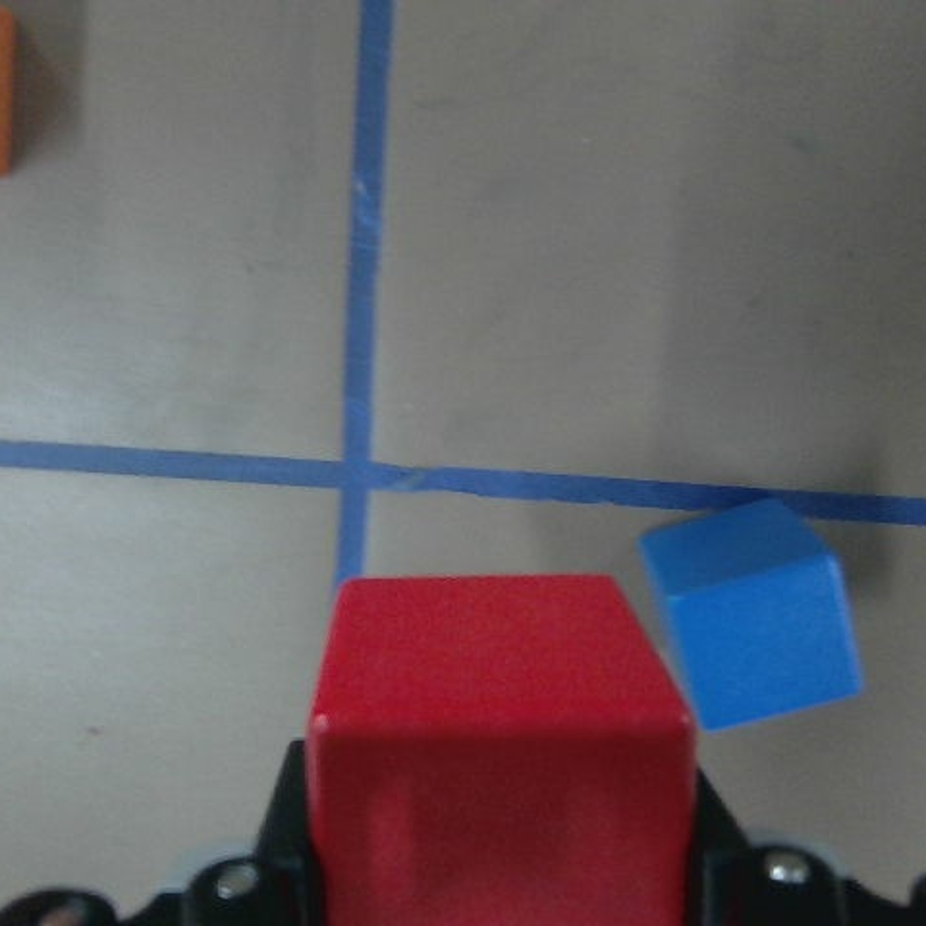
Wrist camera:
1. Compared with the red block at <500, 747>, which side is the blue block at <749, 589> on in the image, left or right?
right
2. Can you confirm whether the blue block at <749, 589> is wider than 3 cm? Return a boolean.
true
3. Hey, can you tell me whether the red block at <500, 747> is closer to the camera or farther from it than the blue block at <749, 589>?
closer
